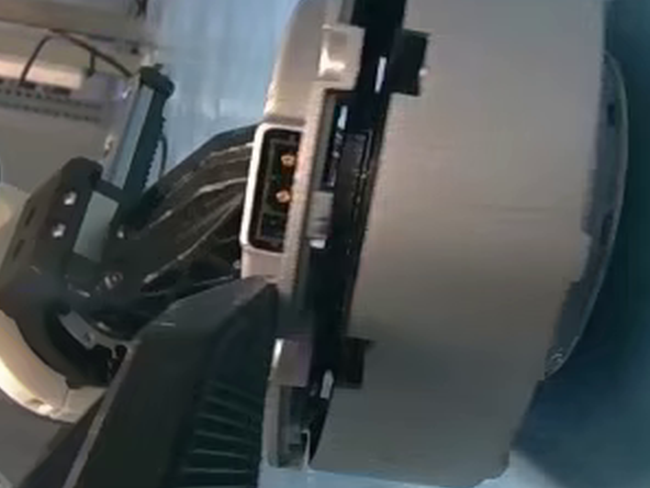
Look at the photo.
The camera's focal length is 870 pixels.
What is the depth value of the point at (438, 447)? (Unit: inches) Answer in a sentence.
From the lens, the point at (438, 447) is about 4.5 inches away.
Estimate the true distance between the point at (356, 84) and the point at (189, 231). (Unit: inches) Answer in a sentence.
The point at (356, 84) and the point at (189, 231) sit about 2.8 inches from each other.
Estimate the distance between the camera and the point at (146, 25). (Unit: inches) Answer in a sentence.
From where the picture was taken, the point at (146, 25) is about 36.0 inches away.
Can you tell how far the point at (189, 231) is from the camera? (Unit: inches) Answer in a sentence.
Looking through the camera, the point at (189, 231) is about 6.7 inches away.
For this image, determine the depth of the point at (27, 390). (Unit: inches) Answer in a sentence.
From where the picture was taken, the point at (27, 390) is about 8.7 inches away.
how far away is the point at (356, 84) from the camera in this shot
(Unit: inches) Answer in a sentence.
The distance from the camera to the point at (356, 84) is 4.2 inches.
